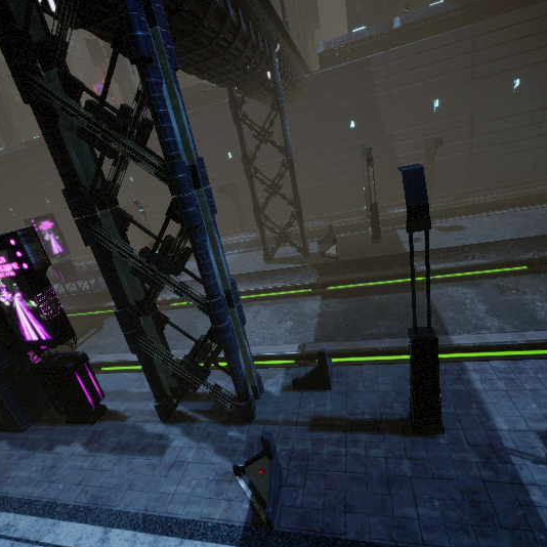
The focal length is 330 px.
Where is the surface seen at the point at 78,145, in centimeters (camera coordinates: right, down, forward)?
(-453, -292, 757)

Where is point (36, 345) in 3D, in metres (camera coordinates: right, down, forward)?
(-6.84, 2.10, 8.99)

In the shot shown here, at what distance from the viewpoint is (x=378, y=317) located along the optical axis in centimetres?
1465

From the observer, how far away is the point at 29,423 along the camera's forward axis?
10145mm

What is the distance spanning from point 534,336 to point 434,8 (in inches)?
1096

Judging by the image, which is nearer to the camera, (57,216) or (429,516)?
(429,516)

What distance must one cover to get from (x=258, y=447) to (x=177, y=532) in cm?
242

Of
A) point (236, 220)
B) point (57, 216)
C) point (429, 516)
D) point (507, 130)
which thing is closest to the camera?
point (429, 516)

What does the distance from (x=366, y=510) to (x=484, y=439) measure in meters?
3.01

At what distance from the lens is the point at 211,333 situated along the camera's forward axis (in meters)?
7.80

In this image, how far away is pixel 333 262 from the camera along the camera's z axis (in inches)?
766

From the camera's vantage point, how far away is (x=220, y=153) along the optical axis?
109 ft

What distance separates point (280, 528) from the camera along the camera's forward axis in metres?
5.90

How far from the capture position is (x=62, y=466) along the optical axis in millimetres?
8285

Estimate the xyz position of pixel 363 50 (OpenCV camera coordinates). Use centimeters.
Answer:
(722, -1807, 2843)

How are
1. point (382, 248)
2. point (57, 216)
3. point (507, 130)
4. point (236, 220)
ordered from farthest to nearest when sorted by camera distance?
1. point (57, 216)
2. point (236, 220)
3. point (507, 130)
4. point (382, 248)

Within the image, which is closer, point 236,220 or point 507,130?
point 507,130

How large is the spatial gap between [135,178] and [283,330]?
94.9ft

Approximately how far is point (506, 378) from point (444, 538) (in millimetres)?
4677

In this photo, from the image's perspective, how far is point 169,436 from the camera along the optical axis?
339 inches

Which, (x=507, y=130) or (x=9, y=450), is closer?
(x=9, y=450)

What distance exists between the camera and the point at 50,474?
8.09m

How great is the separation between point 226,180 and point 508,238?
2477cm
